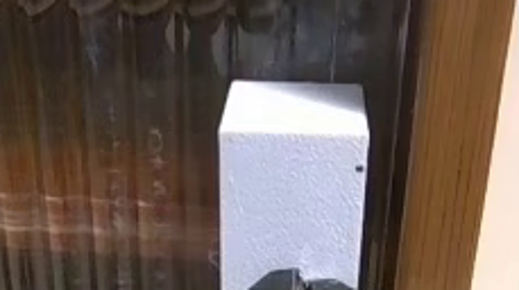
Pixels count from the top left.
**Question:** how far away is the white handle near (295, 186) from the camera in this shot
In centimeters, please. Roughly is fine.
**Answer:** Approx. 11 centimeters.

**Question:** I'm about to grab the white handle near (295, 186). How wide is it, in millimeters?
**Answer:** Approx. 18 millimeters.

